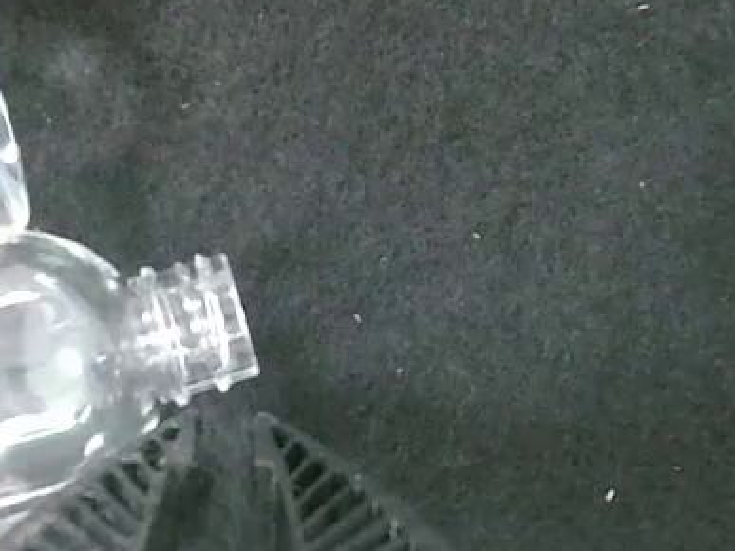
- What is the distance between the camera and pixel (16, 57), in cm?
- Approx. 15.9 cm.
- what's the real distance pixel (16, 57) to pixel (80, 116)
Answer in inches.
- Approx. 0.7 in.
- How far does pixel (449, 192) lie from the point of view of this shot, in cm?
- Approx. 16.1 cm.
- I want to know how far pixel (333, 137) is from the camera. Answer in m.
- Approx. 0.161 m.
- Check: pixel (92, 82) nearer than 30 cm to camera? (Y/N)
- Y.
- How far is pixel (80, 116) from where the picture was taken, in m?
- Approx. 0.158 m.
